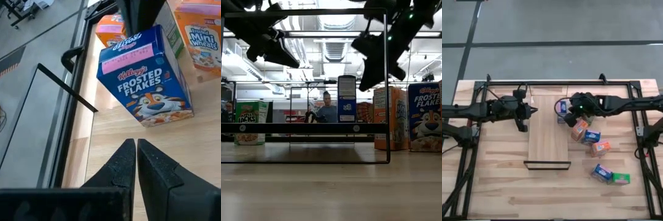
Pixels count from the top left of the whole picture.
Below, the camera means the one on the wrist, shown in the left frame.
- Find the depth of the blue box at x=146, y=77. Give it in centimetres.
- 19.8 cm, roughly.
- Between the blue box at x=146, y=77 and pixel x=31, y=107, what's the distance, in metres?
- Looks like 2.357 m.
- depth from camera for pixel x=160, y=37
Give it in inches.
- 7.1 in from the camera.
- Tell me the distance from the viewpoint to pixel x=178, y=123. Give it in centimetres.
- About 26.2 cm from the camera.
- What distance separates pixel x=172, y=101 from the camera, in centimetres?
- Approximately 22.7 cm.
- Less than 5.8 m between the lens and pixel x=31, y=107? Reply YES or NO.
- YES
